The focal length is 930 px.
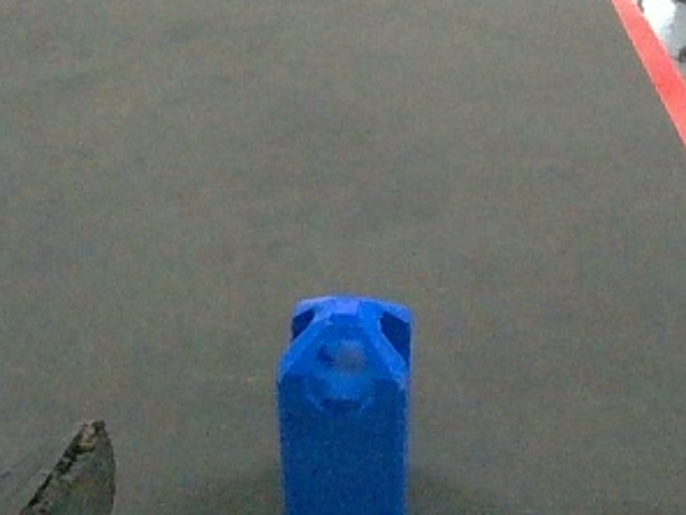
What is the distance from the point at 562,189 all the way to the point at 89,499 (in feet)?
1.886

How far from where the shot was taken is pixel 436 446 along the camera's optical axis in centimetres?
40.3

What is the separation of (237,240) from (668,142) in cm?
35.6

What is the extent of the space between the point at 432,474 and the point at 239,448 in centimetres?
8.3

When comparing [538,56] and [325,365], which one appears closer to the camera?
[325,365]

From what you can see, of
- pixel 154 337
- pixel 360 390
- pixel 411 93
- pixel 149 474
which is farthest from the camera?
pixel 411 93

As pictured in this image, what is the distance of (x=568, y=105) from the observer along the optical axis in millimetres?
772

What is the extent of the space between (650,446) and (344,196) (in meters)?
0.284

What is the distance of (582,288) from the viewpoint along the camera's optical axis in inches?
20.47

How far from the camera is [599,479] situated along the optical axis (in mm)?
386

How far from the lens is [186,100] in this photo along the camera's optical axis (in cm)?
77.1

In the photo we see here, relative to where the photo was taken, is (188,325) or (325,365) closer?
(325,365)

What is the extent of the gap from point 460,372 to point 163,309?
0.163 m

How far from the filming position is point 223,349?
0.468 meters

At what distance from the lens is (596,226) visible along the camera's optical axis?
0.586 meters

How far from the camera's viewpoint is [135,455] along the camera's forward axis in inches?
15.81

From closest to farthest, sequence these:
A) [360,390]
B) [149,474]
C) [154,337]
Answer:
[360,390] → [149,474] → [154,337]

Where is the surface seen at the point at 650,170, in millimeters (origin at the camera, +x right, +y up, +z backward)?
(225, 64, -663)

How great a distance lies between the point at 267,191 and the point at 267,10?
41.2 centimetres

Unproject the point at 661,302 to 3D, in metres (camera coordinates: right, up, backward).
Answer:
(0.178, -0.025, -0.508)

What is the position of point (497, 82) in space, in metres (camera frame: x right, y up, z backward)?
(0.137, 0.155, -0.813)

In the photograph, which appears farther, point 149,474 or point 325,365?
point 149,474

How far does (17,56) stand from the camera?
2.795 feet
